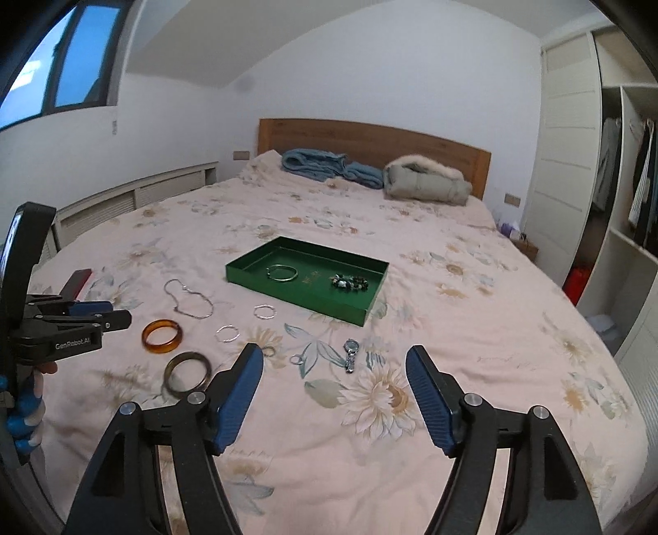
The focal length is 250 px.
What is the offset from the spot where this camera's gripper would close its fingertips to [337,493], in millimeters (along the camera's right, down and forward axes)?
(1, 177, 59)

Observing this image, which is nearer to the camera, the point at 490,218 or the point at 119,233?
the point at 119,233

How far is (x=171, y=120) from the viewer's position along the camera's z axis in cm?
126.7

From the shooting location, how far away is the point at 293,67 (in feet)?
4.950

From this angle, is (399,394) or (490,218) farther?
(490,218)

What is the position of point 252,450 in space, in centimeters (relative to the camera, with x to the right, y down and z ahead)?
(-8.8, 18.2, 21.8)

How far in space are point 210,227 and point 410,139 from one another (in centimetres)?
156.8

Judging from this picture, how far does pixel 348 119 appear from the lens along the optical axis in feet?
5.483

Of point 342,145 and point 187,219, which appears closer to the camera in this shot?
point 187,219

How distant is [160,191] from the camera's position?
1.447m

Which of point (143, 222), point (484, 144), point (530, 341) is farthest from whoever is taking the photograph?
point (484, 144)

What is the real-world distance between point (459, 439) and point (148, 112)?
1.950 metres

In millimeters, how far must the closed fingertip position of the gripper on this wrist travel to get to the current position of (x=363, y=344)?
269

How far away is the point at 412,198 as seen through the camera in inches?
55.28

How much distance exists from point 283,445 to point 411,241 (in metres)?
0.746

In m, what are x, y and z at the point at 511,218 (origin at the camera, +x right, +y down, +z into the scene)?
(1.532, -0.540, 1.765)

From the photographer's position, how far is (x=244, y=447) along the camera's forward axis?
0.218m

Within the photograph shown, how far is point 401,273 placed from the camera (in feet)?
1.993

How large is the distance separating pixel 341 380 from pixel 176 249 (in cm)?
57.1

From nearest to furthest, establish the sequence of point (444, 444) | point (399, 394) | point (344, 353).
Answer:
1. point (444, 444)
2. point (399, 394)
3. point (344, 353)

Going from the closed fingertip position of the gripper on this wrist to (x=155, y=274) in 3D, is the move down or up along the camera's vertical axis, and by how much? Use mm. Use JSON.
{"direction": "up", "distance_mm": 50}

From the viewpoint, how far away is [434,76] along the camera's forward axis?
53.59 inches

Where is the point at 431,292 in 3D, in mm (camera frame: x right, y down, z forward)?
(216, 27, 541)

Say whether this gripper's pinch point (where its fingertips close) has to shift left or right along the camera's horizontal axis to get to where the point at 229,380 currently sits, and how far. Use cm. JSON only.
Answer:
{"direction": "left", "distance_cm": 4.1}

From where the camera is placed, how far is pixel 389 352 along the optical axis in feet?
1.230

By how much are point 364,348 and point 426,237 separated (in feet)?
2.144

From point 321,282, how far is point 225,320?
0.222 metres
